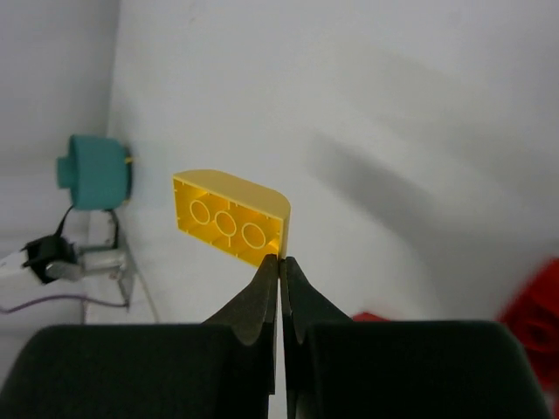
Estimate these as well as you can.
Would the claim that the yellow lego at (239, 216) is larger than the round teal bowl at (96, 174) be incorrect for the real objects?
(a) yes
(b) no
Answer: (a)
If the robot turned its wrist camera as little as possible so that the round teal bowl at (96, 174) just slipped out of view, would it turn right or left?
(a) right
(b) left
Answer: (a)
